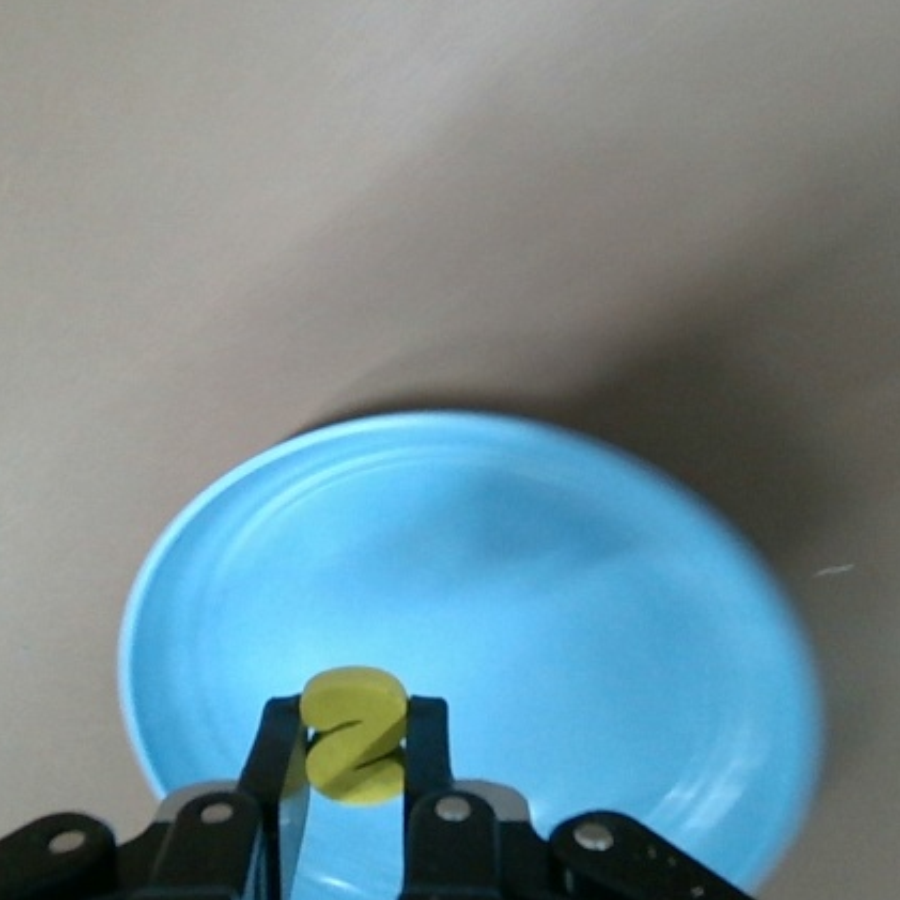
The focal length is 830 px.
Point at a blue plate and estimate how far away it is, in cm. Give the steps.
Position in the image: (507, 563)
Edge pixels: (140, 575), (813, 681)
Apparent size = √((813 - 140)² + (681 - 575)²) = 681 px
Physical size ≈ 18.1 cm
Distance = focal length · physical size / apparent size = 830 · 18.1 / 681 = 22.1 cm
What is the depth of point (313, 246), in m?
0.215
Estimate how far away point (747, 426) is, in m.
0.212
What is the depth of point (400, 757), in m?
0.148
